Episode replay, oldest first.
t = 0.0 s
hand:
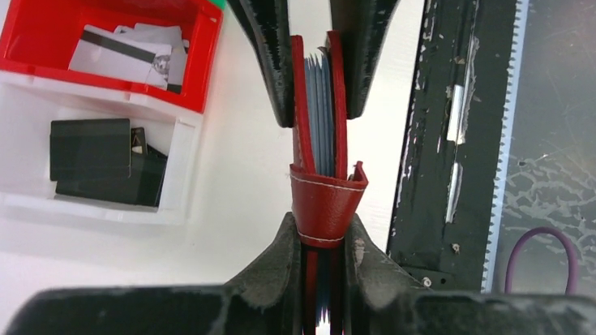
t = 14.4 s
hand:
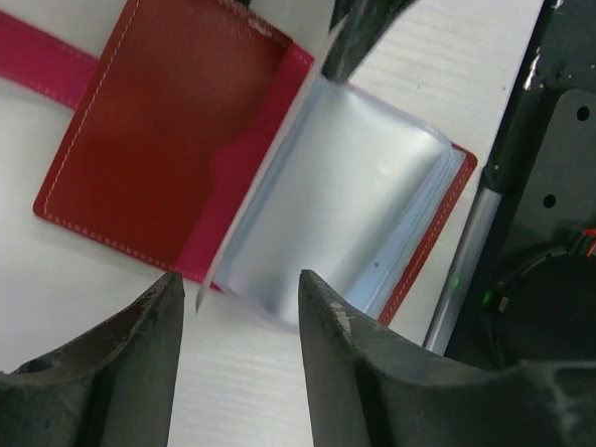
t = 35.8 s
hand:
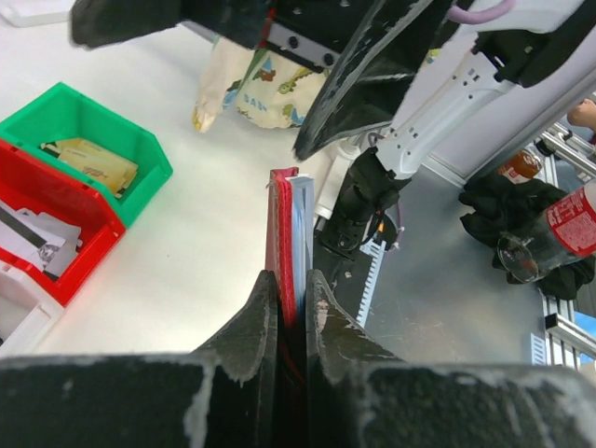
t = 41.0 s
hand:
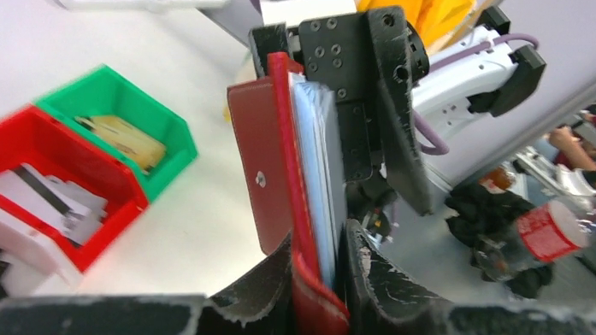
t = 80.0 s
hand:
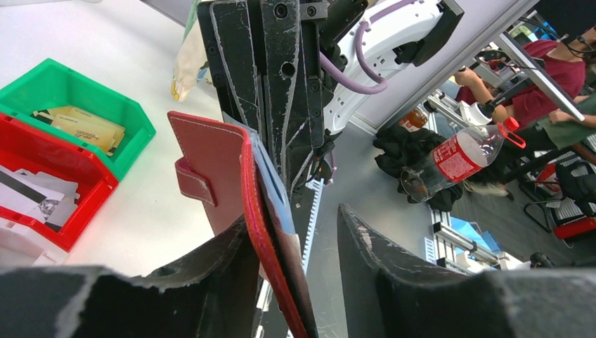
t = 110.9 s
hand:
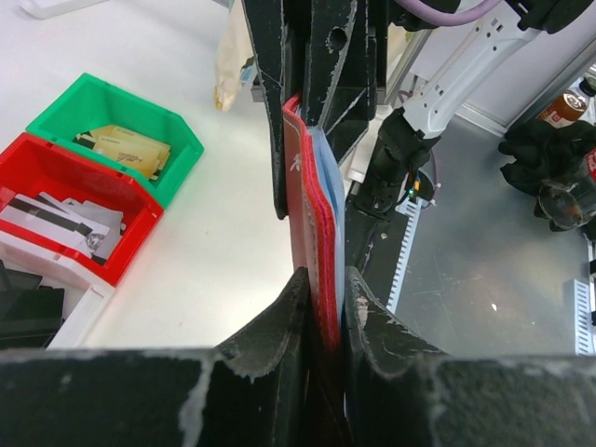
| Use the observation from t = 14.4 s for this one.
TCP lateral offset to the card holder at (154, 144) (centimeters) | 3 left |
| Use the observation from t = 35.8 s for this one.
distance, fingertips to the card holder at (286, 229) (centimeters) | 4 |
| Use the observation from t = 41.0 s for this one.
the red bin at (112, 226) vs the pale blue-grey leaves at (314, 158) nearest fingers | pale blue-grey leaves |
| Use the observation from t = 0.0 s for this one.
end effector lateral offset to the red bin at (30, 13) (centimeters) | 29 left |
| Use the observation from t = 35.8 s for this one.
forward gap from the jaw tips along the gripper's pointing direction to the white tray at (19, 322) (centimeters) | 12 |
